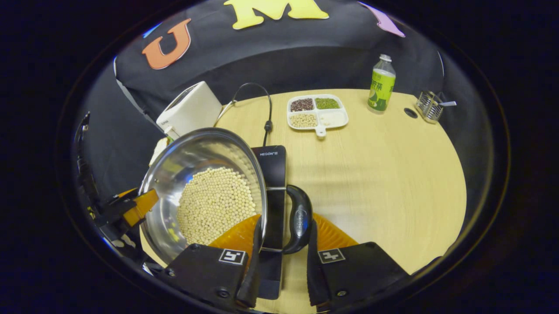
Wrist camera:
Find the distance between the divided dish at pixel (318, 114) and the camera. In inches, please. Number only.
13.3

depth of the black induction cooktop at pixel (273, 168)
In inches, please. Number only.
9.2

Which is at a greater distance from the camera, the spot at (263, 226) or the green bottle at pixel (381, 83)?
green bottle at pixel (381, 83)

The green bottle at pixel (381, 83) is how far from the black induction cooktop at pixel (273, 168), in inches? Number only.
13.8

What depth does the camera see the spot at (251, 174) at, in inches? Number only.
7.7

Give me the depth of the spot at (366, 234). In inches, please. Number only.
7.1

Compared to the spot at (311, 237), how much farther from the lens is the spot at (267, 169), in inches? Number only.
5.5

i need the depth for the spot at (227, 224)
In inches, please. Number only.
7.6

